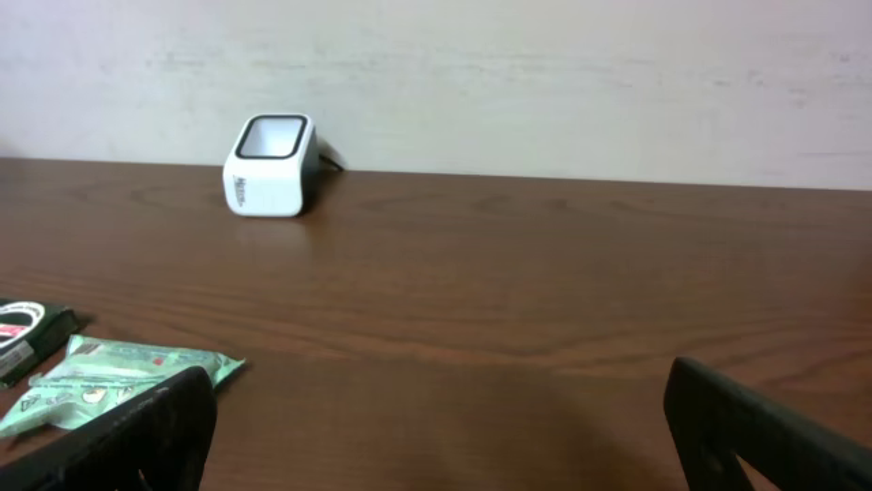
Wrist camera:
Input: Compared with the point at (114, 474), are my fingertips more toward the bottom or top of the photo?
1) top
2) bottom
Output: 1
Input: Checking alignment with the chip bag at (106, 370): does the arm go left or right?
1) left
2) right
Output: 1
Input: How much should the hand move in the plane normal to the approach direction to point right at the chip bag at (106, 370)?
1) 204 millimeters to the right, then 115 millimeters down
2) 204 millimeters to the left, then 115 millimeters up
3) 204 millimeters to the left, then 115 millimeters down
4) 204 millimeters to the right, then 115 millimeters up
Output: 3
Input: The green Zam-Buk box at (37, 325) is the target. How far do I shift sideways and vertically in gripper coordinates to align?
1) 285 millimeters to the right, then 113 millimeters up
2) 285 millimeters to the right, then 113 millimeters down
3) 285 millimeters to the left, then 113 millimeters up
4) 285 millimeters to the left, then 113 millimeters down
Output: 4
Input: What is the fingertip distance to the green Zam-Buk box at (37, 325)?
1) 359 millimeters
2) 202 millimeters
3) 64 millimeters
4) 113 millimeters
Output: 1
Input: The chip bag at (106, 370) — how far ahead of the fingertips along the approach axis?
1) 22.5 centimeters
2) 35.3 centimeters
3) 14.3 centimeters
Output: 3
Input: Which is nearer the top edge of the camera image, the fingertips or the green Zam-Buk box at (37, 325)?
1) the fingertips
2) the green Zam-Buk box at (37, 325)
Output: 2
